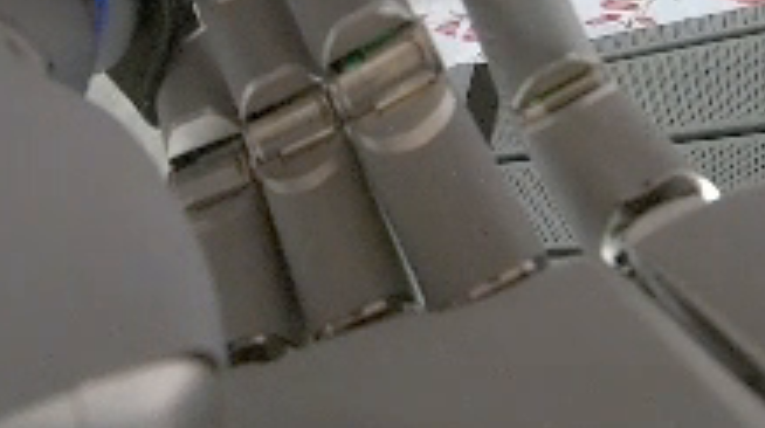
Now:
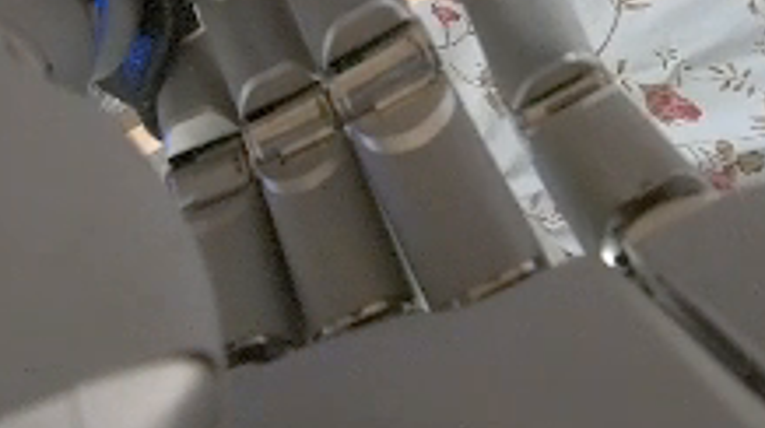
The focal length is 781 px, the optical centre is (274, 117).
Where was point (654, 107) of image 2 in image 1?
out of view
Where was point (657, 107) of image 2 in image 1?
out of view
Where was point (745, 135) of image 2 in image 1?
out of view
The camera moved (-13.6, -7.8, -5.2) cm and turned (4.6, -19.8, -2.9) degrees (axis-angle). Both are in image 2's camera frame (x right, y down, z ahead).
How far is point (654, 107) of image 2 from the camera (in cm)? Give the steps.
Same point in image 1: out of view, so can't triangulate
Depth ≈ 63.2 cm
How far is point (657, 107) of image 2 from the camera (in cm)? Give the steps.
Same point in image 1: out of view, so can't triangulate
Depth ≈ 62.9 cm
